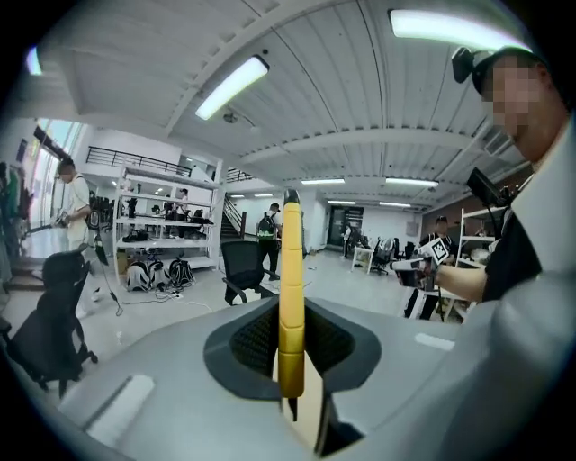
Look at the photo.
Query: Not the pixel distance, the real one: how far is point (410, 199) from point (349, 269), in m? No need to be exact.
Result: 3.59 metres
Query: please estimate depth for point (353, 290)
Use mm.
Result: 2704 millimetres
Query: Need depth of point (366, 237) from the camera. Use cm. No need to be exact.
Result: 376 centimetres
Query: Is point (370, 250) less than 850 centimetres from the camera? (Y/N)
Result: Y
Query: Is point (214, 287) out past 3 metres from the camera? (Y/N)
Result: N
